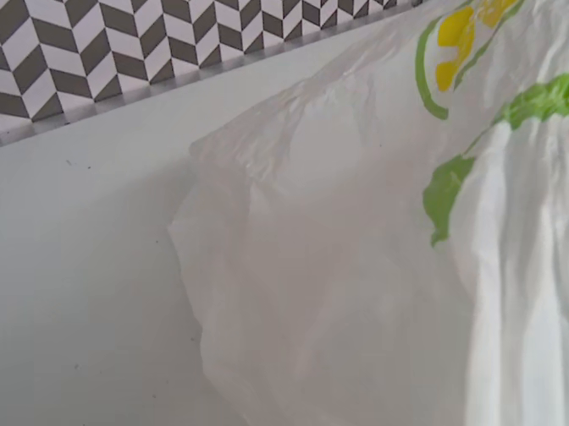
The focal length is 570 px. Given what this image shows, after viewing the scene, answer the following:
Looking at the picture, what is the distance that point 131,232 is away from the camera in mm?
450

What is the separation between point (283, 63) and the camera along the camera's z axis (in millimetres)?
595

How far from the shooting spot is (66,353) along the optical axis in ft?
1.262

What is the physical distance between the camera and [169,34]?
1.843 feet

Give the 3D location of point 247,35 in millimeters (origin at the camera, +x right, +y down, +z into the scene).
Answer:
(-27, -162, 605)

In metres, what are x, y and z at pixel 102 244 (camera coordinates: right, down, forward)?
(-0.118, 0.024, 0.442)

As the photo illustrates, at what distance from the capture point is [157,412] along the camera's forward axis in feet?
1.158

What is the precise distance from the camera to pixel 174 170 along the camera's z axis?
0.492 metres

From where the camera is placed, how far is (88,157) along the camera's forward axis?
0.500 meters

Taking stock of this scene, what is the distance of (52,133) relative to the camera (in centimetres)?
51.7

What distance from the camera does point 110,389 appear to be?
1.198 ft

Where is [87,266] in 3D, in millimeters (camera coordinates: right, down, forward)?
(-124, 37, 429)
